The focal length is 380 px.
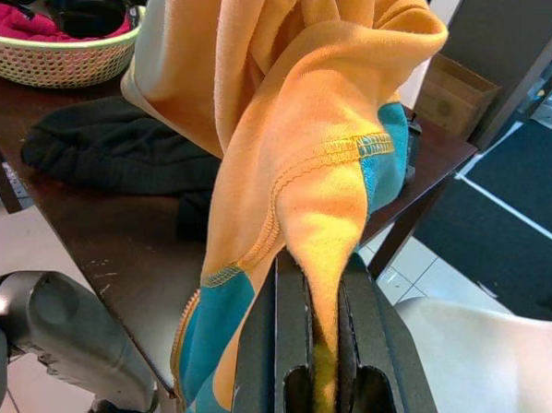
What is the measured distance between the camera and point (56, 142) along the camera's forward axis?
0.44m

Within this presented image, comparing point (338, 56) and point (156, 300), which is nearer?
point (338, 56)

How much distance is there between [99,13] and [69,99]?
0.32 m

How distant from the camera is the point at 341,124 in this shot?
9.8 centimetres

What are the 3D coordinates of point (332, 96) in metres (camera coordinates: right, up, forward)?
(0.016, 0.031, 0.104)

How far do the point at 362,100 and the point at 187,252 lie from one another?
1.129ft

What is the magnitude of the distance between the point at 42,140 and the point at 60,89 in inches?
7.88

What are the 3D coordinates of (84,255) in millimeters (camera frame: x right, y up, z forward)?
(-197, -51, 390)

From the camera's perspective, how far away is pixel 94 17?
0.31 m

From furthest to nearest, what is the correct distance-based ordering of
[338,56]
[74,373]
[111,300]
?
[74,373] → [111,300] → [338,56]

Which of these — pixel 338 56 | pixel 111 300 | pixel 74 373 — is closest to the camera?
pixel 338 56

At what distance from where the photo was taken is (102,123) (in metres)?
0.49

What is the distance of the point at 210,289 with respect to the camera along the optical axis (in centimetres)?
12.7

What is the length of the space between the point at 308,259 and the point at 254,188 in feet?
0.15

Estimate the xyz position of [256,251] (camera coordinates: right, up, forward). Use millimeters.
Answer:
(-6, -13, 113)

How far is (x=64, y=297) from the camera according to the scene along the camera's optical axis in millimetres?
449

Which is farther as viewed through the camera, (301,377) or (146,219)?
(146,219)

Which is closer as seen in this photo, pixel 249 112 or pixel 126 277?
pixel 249 112

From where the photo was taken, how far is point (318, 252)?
0.261 feet

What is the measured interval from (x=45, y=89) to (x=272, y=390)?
0.67m

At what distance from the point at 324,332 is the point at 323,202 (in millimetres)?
28

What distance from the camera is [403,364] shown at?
0.222 ft

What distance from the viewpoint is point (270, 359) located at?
0.07 m
